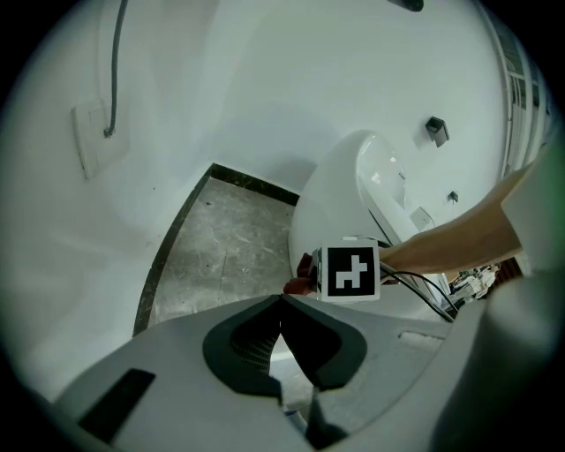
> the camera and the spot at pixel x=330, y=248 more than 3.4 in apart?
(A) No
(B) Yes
(B)
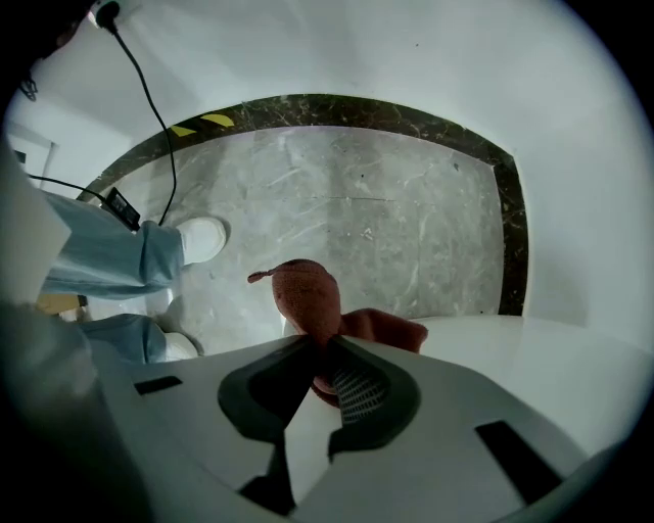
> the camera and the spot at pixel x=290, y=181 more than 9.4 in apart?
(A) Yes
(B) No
(A)
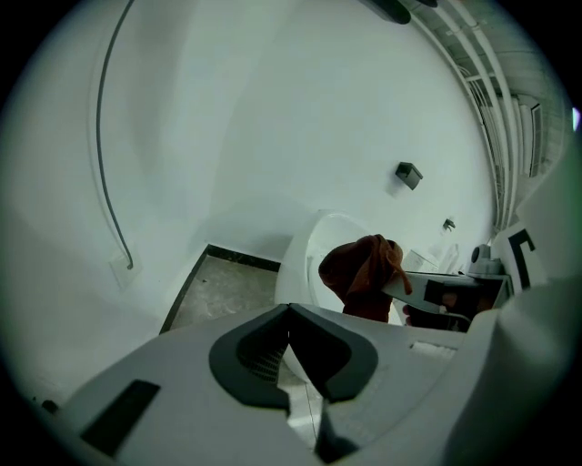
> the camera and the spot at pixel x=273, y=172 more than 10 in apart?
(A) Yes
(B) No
(A)
